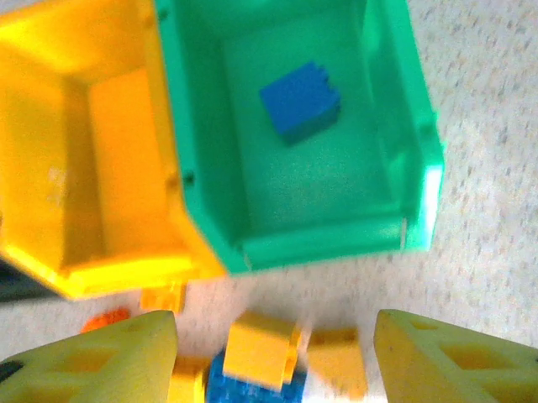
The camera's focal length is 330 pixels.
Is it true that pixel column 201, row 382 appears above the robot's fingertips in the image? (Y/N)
N

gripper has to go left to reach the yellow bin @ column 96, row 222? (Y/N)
Y

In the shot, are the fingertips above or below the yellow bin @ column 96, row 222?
below

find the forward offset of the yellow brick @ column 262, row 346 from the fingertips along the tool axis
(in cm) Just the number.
7.4

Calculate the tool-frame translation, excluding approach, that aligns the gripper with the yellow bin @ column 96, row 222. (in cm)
left 13.7 and down 5.2

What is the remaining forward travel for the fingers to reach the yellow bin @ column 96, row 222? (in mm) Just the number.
152

